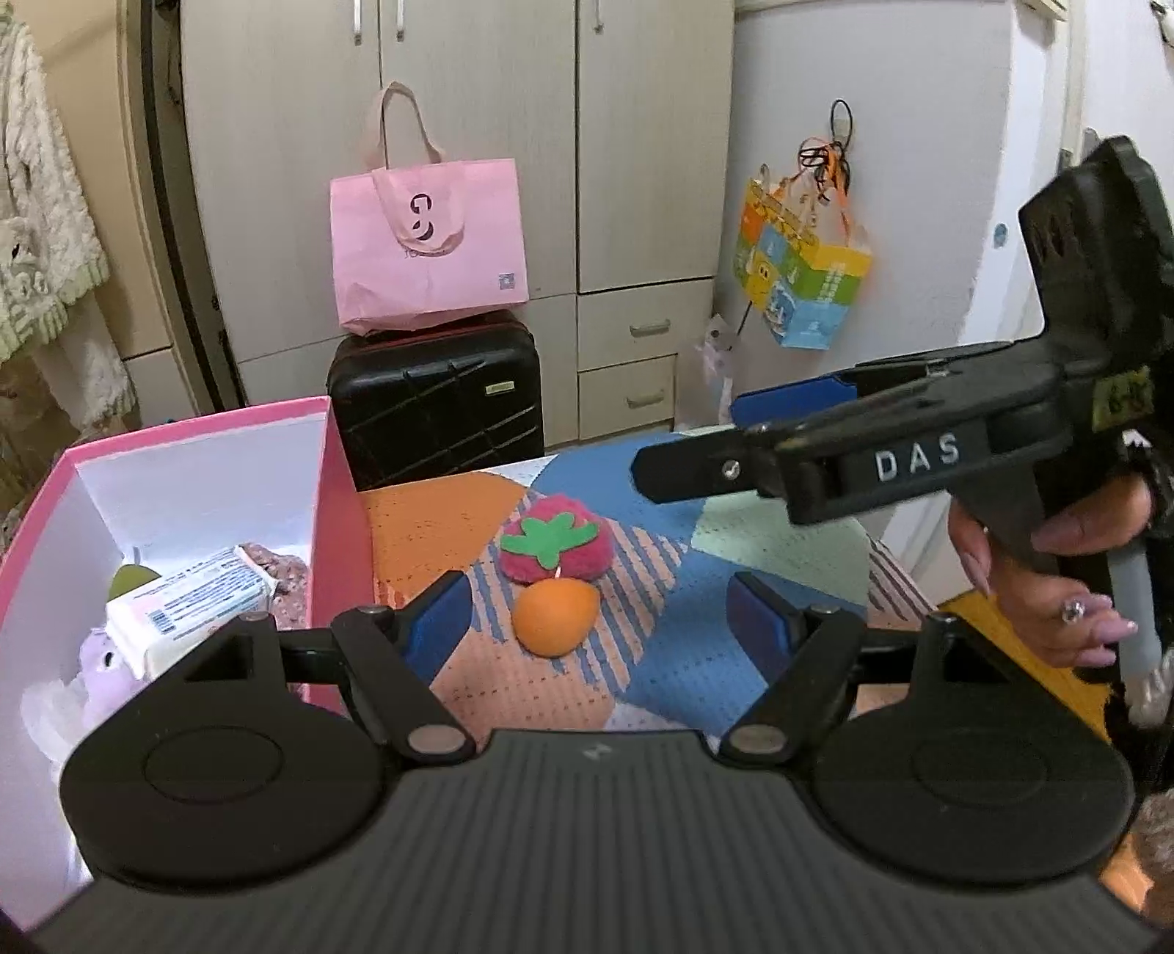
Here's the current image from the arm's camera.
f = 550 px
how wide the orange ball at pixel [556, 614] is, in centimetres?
4.5 centimetres
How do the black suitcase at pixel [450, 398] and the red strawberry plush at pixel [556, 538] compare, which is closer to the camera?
The red strawberry plush
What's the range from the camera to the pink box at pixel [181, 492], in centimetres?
27.7 centimetres
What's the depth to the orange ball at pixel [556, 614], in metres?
0.270 metres
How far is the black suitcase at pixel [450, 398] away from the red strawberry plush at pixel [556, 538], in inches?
23.8 inches
